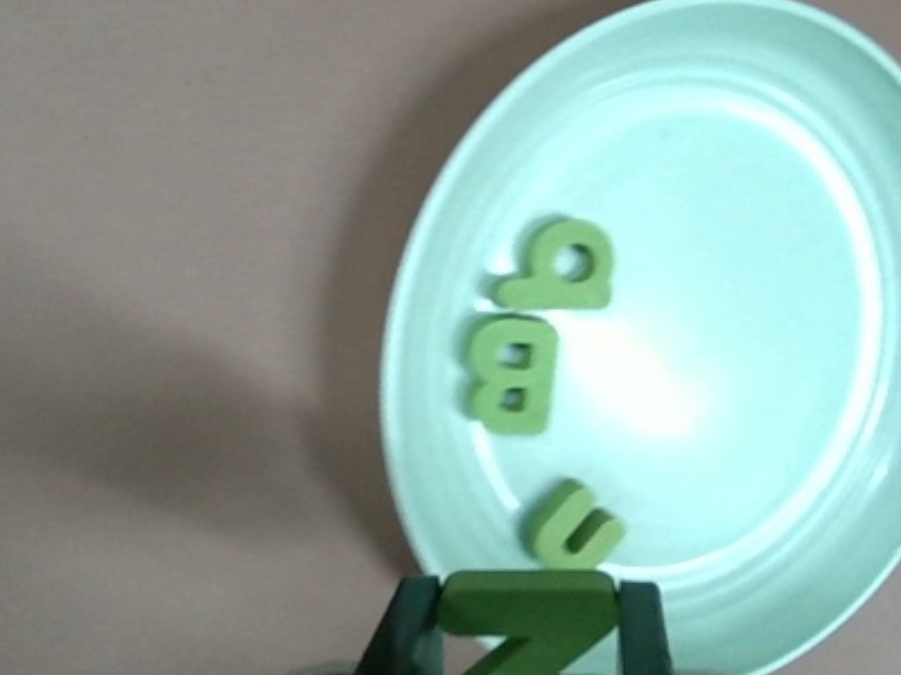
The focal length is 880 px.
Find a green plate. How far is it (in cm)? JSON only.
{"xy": [764, 396], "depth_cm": 28.1}
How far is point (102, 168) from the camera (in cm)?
19.1
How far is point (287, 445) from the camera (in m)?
0.218
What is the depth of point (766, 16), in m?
0.235
